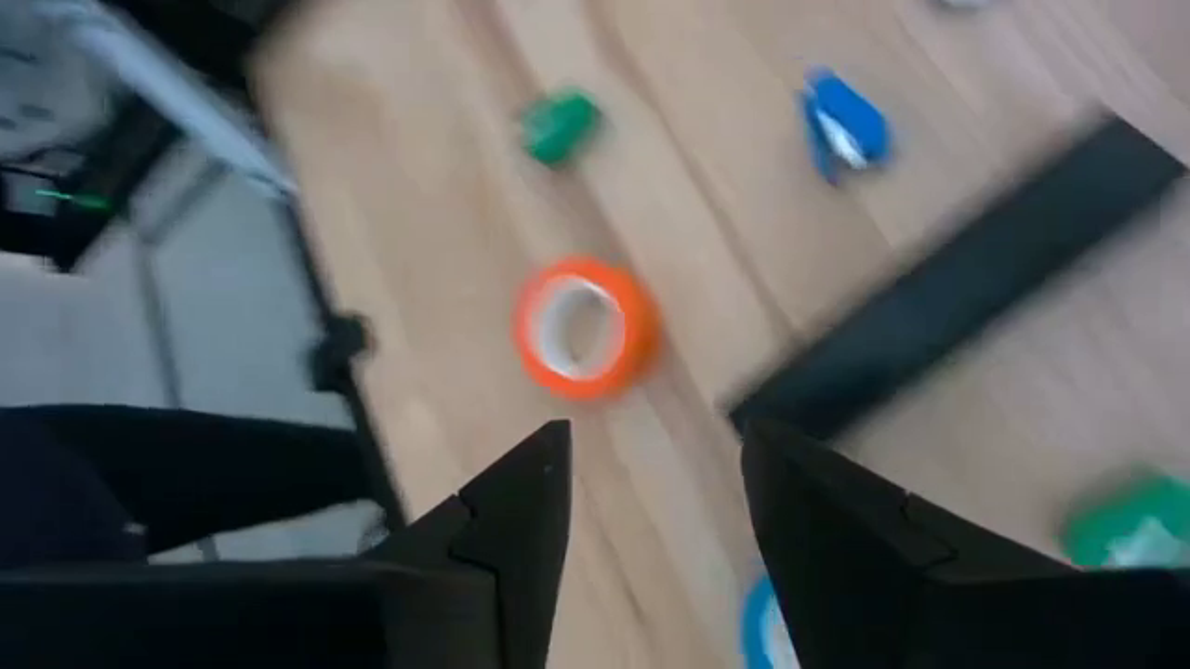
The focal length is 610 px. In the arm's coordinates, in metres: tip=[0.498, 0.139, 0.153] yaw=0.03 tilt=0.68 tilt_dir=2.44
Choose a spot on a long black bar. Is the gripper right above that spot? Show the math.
Long black bar: at (1075, 203)
Where the gripper would land: (819, 408)
Error right in the image ≈ 0.078 m
Error up in the image ≈ 0.061 m
Image right, in the arm's axes = (cos(yaw), sin(yaw)) = (cos(0.03), sin(0.03)) = (1.000, 0.030)
Image up, in the arm's axes = (-sin(yaw), cos(yaw)) = (-0.030, 1.000)
Move = error right × image right + error up × image up = 0.078 × (1.000, 0.030) + 0.061 × (-0.030, 1.000) = (0.076, 0.063) m
New position = tip + move = (0.498, 0.139) + (0.076, 0.063) = (0.574, 0.202) m
Length of the move = √(0.076² + 0.063²) = 0.099 m
Lined up (within 0.02 m)? 0.099 ≥ 0.02, so no
